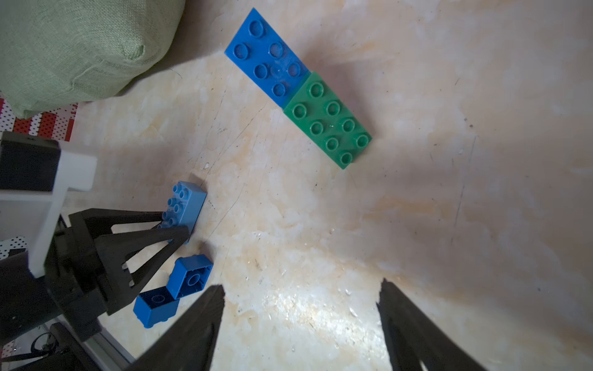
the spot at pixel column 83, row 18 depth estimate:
200 mm
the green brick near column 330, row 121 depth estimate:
149 mm
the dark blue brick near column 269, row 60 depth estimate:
143 mm
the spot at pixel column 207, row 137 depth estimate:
269 mm
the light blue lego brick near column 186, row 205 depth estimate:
237 mm
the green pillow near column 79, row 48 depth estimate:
229 mm
